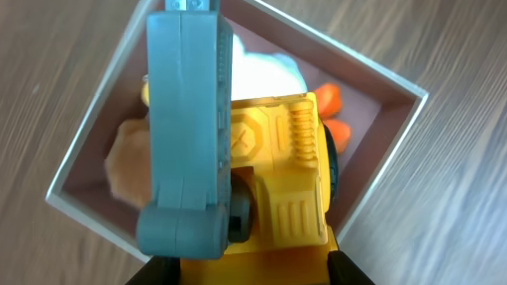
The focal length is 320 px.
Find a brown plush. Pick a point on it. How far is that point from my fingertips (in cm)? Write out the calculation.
Where the fingertips would meet: pixel (254, 262), depth ≈ 9.5 cm
Brown plush: pixel (129, 155), depth ≈ 22.8 cm
Ahead = object depth − fingertip depth = 22.8 − 9.5 = 13.3 cm
Right of the fingertips ≈ -9.0 cm
Down from the fingertips ≈ -2.8 cm
Straight-line distance = √(ahead² + right² + down²) = √(13.3² + (-9.0)² + (-2.8)²) = 16.3 cm
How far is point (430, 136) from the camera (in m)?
0.287
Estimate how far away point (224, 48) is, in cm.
6.8
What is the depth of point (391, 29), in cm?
28.3
